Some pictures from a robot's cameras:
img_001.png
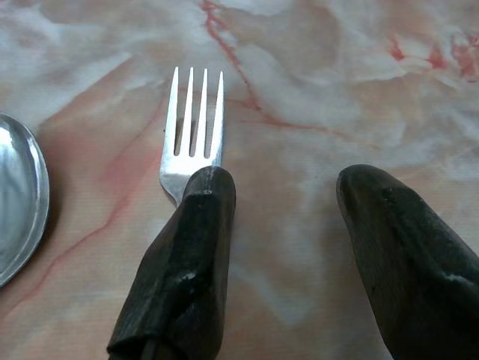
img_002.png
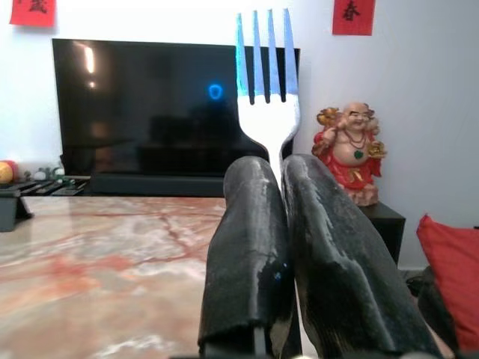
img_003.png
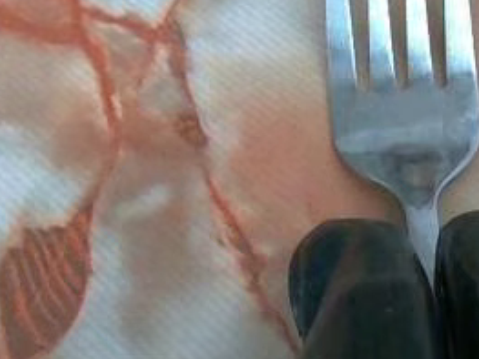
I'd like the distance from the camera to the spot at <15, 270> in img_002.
It's roughly 428 mm from the lens.
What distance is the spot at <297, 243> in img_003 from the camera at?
Somewhere near 107 mm.
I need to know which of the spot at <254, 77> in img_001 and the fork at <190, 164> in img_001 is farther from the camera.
My answer is the spot at <254, 77> in img_001.
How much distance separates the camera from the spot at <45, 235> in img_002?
547 mm from the camera.
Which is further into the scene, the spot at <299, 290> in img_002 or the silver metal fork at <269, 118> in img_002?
The silver metal fork at <269, 118> in img_002 is more distant.
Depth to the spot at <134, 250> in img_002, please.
Depth: 495 mm.
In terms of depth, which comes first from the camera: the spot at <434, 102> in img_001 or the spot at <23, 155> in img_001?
The spot at <23, 155> in img_001 is the nearer one.
